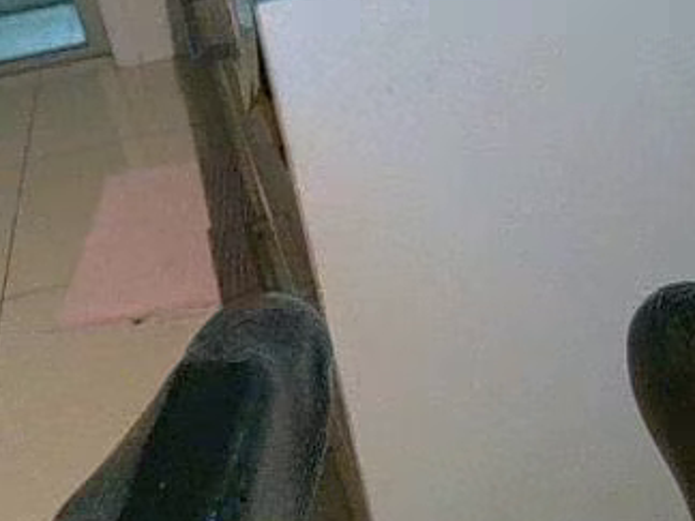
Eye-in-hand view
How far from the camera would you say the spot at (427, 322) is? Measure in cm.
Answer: 46.1
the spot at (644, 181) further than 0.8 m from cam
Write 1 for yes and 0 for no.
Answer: 0
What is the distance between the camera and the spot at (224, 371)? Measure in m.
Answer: 0.078
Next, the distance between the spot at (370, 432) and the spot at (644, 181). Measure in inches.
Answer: 8.1
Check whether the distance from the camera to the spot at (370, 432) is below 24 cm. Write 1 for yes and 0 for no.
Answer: 0
